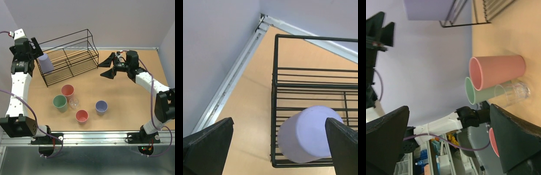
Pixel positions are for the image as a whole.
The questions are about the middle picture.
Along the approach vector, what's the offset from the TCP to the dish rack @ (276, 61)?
Roughly 11.6 cm.

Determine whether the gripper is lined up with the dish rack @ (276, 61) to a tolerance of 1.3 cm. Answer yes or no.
No.

